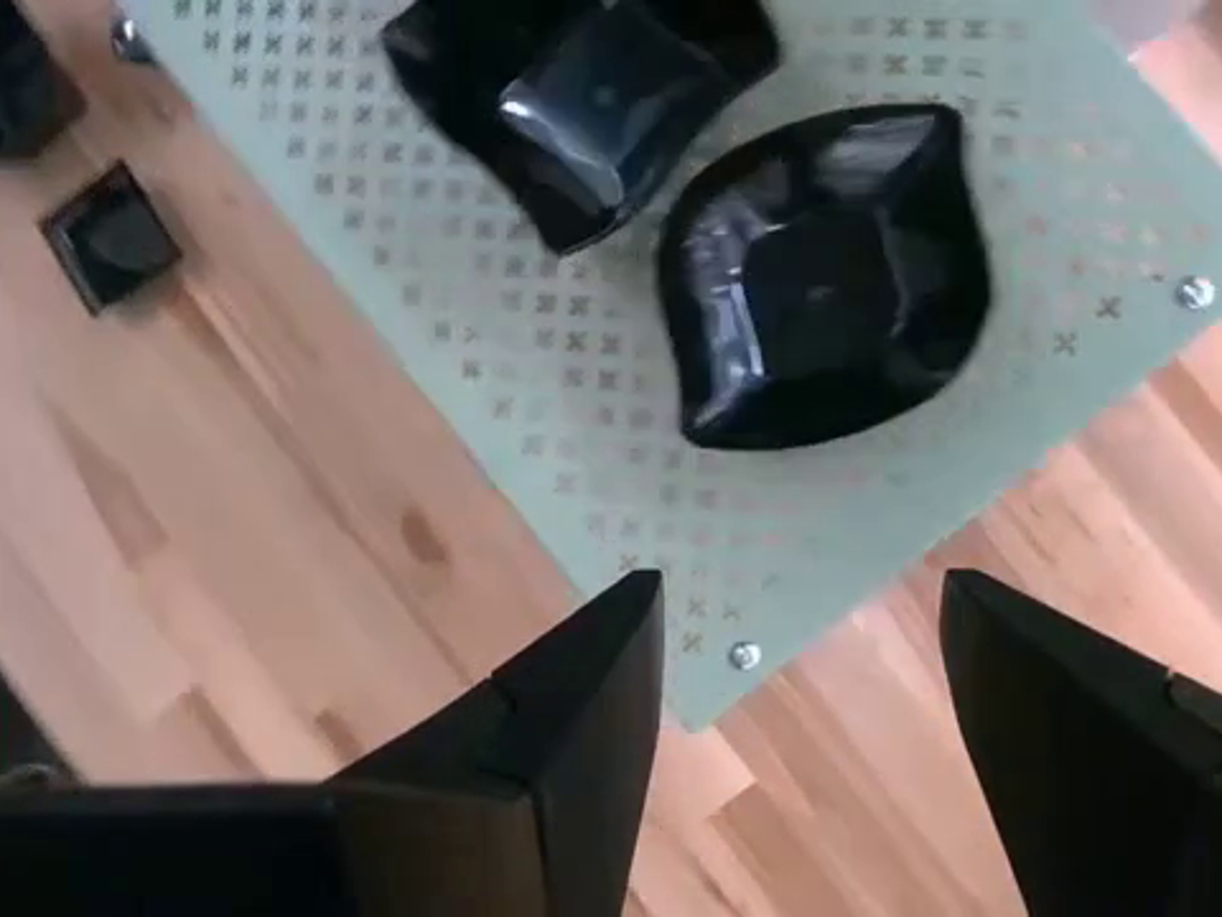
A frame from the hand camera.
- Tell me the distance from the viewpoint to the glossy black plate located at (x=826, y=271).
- approx. 22.4 centimeters
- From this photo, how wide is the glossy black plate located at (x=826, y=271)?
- approx. 8.9 centimeters
